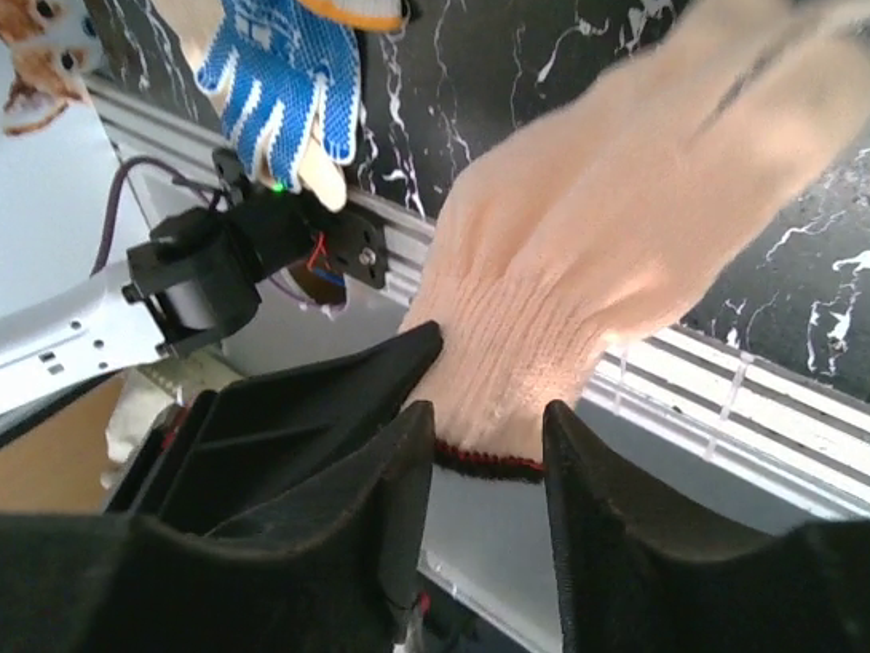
From the jaws, how far left or right is the blue glove at 286,64? (in cm) Left: 14.2 centimeters.
Going 2 centimeters along the direction the fingers point: short of the cream glove at 588,229 still? Reply YES or NO. YES.
In the left-right direction, how far is the cream glove at 588,229 from the fingers? (in cm) Right: 2.7 centimeters.
What depth would a depth sensor at the camera report for the blue glove at 286,64? (in cm) 42.0 centimeters.
